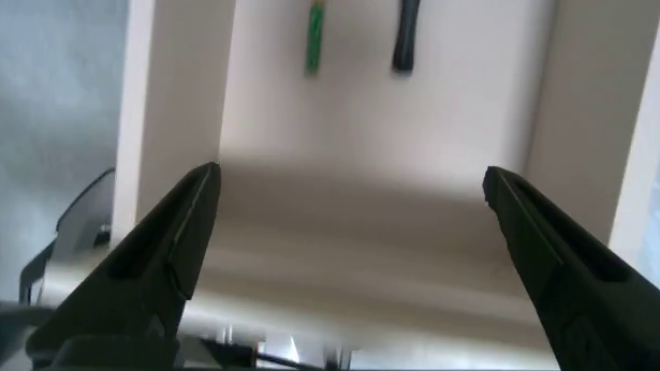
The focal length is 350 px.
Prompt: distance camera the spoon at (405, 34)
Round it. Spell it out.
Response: thirty-seven centimetres

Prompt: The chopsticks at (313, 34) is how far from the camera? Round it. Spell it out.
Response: thirty-eight centimetres

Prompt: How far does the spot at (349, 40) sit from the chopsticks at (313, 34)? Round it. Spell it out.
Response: four centimetres

